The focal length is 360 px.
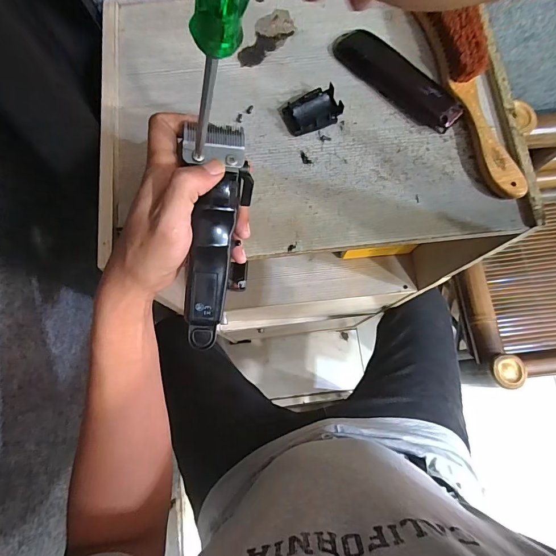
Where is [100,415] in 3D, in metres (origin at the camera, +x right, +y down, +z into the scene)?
(-0.148, 0.114, 0.303)

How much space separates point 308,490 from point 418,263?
390mm

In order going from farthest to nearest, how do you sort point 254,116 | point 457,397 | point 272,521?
point 457,397, point 254,116, point 272,521

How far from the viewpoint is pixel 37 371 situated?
518 millimetres

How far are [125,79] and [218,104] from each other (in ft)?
0.336

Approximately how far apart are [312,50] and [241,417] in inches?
20.65

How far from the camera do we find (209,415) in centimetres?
59.6

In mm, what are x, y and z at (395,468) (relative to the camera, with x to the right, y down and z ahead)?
(132, 214, 410)

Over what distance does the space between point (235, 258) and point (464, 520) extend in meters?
0.302

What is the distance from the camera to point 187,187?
247mm

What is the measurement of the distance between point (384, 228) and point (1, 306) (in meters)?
0.472

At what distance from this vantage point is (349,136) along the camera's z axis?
1.167ft

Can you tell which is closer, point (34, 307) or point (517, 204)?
point (517, 204)

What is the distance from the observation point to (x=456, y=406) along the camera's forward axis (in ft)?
2.045

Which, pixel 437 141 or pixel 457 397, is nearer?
pixel 437 141

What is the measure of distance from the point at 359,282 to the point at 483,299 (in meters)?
0.350

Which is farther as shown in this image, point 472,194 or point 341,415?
point 341,415

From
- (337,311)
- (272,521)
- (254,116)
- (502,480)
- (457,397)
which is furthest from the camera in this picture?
(337,311)

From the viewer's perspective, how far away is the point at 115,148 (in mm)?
349

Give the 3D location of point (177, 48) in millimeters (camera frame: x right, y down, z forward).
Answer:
(-106, -241, 383)

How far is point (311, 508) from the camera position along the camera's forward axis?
1.080ft

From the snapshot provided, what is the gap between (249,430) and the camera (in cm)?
59.0

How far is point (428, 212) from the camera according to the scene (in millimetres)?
334
